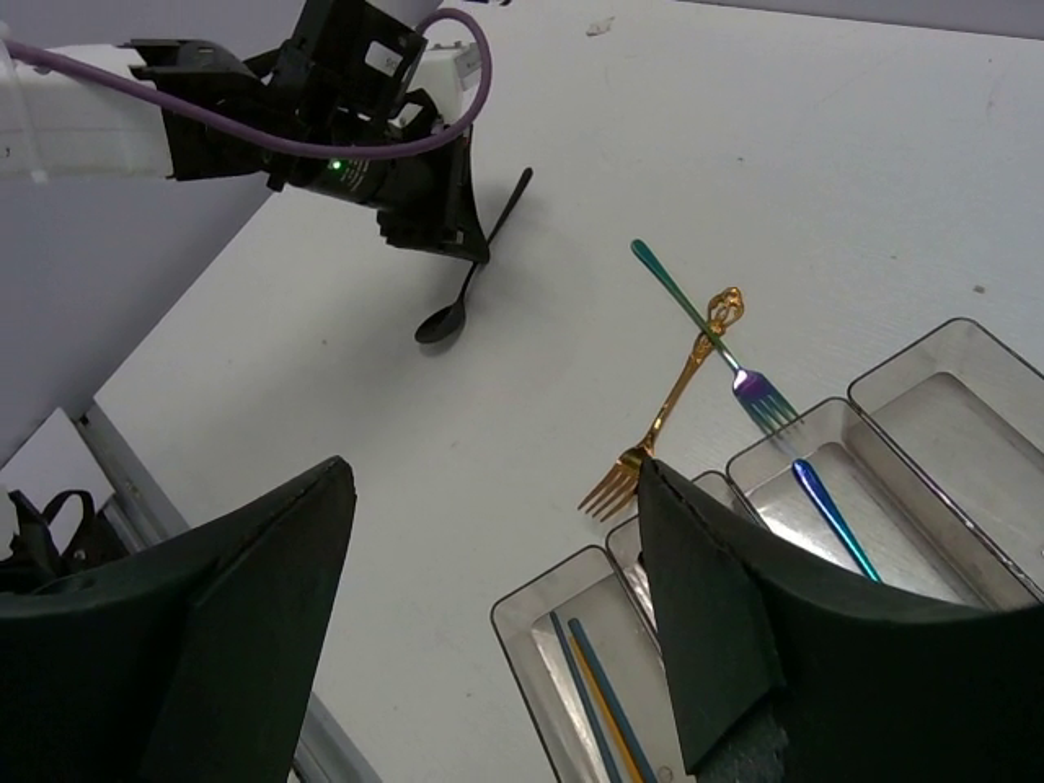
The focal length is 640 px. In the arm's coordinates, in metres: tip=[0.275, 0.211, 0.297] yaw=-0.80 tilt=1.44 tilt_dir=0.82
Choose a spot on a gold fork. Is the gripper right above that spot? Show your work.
Gold fork: pixel (614, 490)
Spot straight below the gripper: (689, 658)
Error right in the image ≈ -0.037 m
Error up in the image ≈ 0.110 m
Image right, in the arm's axes = (cos(yaw), sin(yaw)) = (cos(-0.80), sin(-0.80)) = (0.697, -0.717)
Image up, in the arm's axes = (-sin(yaw), cos(yaw)) = (0.717, 0.697)
Move = error right * image right + error up * image up = -0.037 * (0.697, -0.717) + 0.110 * (0.717, 0.697) = (0.053, 0.103) m
New position = tip + move = (0.275, 0.211) + (0.053, 0.103) = (0.328, 0.314) m
Length of the move = sqrt(0.053^2 + 0.103^2) = 0.116 m
Lined up (within 0.02 m)? 0.116 >= 0.02, so no
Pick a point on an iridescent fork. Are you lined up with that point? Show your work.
Iridescent fork: pixel (762, 400)
Spot straight below the gripper: (689, 658)
Error right in the image ≈ 0.069 m
Error up in the image ≈ 0.157 m
Image right, in the arm's axes = (cos(yaw), sin(yaw)) = (cos(-0.80), sin(-0.80)) = (0.697, -0.717)
Image up, in the arm's axes = (-sin(yaw), cos(yaw)) = (0.717, 0.697)
Move = error right * image right + error up * image up = 0.069 * (0.697, -0.717) + 0.157 * (0.717, 0.697) = (0.161, 0.060) m
New position = tip + move = (0.275, 0.211) + (0.161, 0.060) = (0.436, 0.271) m
Length of the move = sqrt(0.161^2 + 0.060^2) = 0.172 m
Lined up (within 0.02 m)? 0.172 >= 0.02, so no
